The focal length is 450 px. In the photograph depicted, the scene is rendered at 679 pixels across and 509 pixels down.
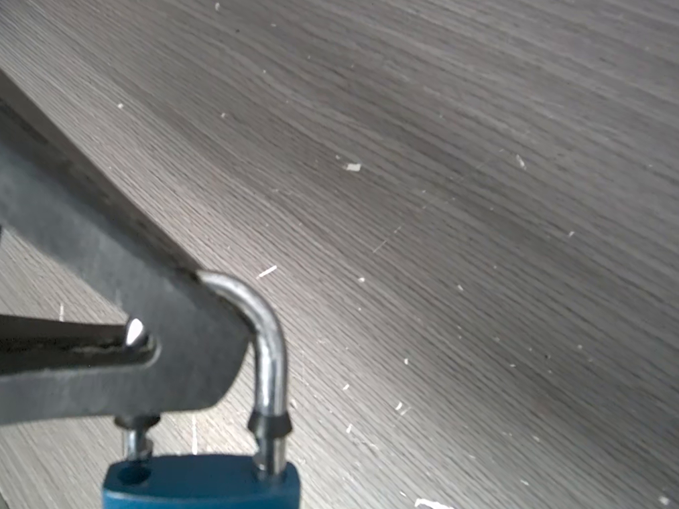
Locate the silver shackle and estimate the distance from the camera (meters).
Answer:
(267, 335), 0.081 meters

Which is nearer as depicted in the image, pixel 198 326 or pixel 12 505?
pixel 198 326

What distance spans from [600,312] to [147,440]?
0.540 feet

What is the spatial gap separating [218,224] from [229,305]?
15.3 centimetres

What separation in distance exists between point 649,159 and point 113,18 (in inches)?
10.43

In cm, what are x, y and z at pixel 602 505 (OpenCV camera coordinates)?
(8.4, 8.0, 17.9)

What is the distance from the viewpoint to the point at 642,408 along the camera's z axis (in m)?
0.18

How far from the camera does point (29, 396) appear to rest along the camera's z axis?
62 mm

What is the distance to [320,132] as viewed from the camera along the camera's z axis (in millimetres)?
219

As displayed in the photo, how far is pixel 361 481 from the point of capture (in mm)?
190

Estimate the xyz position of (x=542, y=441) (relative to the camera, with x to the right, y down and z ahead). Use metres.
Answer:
(0.068, 0.063, 0.184)

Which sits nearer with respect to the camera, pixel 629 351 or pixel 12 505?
pixel 629 351

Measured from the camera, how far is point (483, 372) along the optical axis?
0.627ft

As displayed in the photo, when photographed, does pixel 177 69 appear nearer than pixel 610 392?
No

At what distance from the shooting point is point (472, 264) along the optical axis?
0.651 ft

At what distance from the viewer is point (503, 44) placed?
0.21 metres

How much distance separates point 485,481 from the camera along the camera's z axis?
18.4 cm
